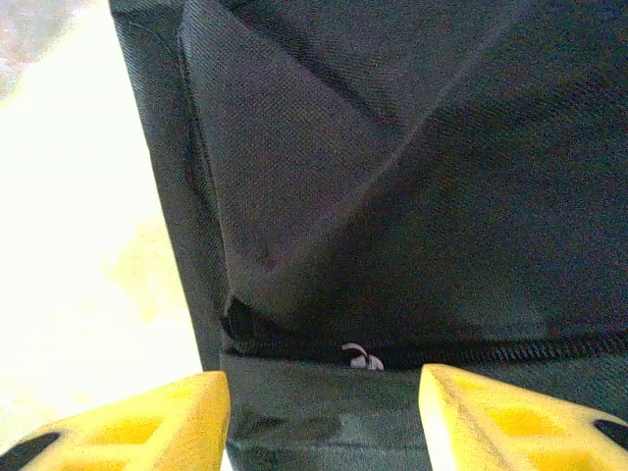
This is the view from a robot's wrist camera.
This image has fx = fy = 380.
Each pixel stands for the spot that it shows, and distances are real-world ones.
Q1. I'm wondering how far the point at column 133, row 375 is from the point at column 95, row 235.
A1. 3.6 inches

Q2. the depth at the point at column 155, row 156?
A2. 6.6 inches

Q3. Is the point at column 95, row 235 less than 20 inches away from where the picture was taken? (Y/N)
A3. Y

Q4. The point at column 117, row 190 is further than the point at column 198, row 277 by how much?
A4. 3.1 inches

